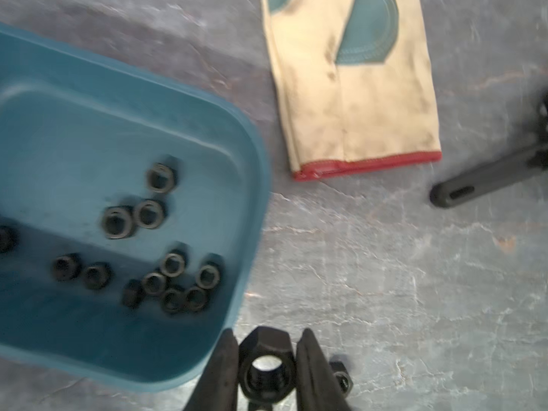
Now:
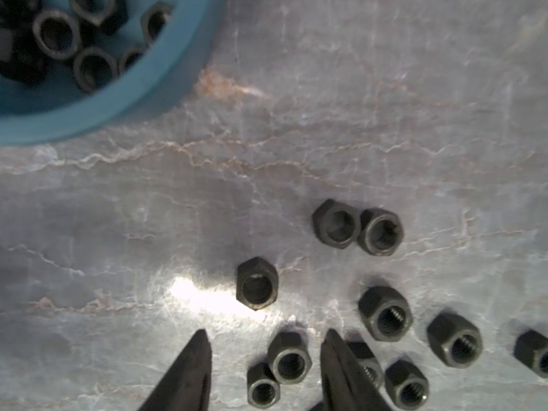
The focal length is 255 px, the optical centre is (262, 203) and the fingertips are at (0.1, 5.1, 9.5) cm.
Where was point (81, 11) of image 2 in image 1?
[167, 273]
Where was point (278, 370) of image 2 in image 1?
out of view
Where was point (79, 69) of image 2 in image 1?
[164, 300]
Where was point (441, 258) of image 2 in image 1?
[386, 394]
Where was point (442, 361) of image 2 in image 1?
out of view
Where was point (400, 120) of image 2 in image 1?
[345, 305]
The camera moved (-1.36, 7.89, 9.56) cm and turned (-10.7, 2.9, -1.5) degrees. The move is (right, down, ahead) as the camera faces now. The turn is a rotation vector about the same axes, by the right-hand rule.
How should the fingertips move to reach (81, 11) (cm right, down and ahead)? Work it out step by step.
Same point in image 1: (167, 273)
Lens distortion: small, but non-square pixels can throw off triangulation
Depth by eye ≈ 10.1 cm
Right of the camera ≈ -7.2 cm
Down from the camera ≈ -7.1 cm
Offset = (right, down, depth) - fingertips = (-7.2, -7.1, 10.1) - (0.1, 5.1, 9.5) = (-7.3, -12.2, 0.6) cm
Would the fingertips close on that exact spot? no
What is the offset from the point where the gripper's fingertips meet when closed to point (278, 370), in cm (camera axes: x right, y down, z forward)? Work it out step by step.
Same point in image 1: out of view, so can't triangulate
Depth by eye ≈ 13.3 cm
Right of the camera ≈ 0.8 cm
Down from the camera ≈ 8.2 cm
Offset = (right, down, depth) - fingertips = (0.8, 8.2, 13.3) - (0.1, 5.1, 9.5) = (0.7, 3.1, 3.8) cm
Would the fingertips close on that exact spot? no
